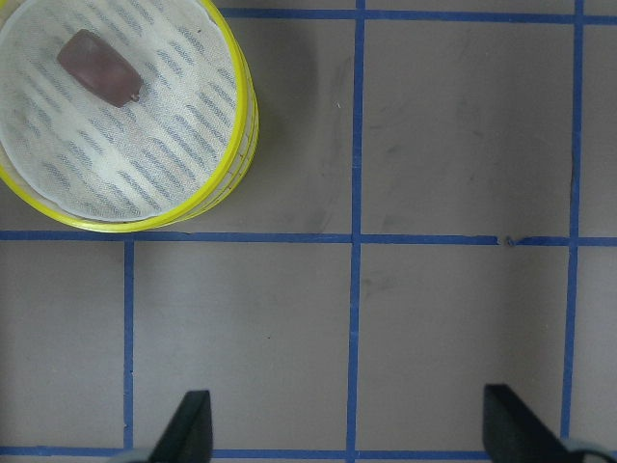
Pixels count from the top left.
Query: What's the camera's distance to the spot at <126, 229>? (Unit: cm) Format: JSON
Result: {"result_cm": 35.8}
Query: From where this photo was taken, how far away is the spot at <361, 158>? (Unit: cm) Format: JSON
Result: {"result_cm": 47.4}
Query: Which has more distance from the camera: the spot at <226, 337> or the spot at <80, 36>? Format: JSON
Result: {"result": "spot at <226, 337>"}
